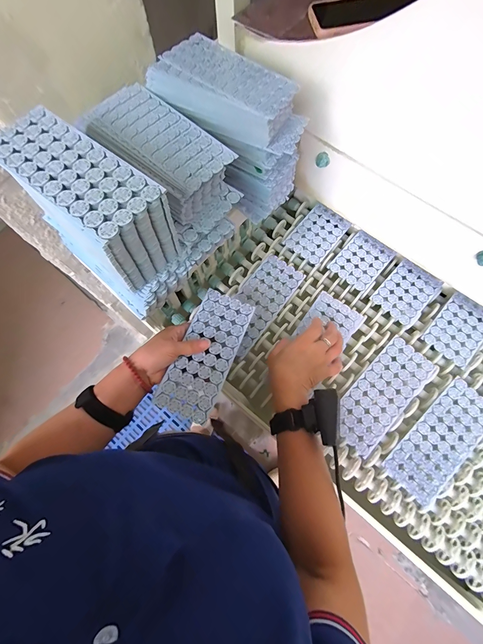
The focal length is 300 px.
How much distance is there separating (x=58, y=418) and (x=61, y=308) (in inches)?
62.05

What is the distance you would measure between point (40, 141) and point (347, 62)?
40.7 centimetres

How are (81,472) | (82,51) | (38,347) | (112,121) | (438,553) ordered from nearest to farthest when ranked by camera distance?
(81,472)
(112,121)
(438,553)
(82,51)
(38,347)

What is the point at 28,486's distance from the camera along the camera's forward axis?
224mm

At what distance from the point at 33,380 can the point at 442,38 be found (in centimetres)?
201.2

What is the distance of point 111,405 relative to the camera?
1.349ft

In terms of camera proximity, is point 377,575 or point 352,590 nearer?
point 352,590

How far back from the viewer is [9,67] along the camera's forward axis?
46.6 cm

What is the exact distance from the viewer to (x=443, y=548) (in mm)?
436

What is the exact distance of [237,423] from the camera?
1.38m

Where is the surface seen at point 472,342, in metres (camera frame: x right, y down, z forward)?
(0.406, 0.035, 0.521)

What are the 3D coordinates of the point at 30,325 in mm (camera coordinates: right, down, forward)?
(-1280, 23, 1799)

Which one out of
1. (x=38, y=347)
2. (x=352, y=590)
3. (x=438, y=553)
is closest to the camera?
(x=352, y=590)

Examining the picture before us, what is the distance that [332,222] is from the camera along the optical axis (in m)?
0.61

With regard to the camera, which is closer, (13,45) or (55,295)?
(13,45)

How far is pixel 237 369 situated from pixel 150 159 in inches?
13.44

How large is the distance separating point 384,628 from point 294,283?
1.45m

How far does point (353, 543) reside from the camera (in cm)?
122.1

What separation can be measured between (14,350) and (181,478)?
1.97 m

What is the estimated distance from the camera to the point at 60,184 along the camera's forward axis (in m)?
0.30

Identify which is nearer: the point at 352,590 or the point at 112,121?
the point at 352,590

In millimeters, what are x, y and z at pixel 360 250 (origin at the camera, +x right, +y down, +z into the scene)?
(234, -140, 583)

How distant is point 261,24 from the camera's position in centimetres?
46.0
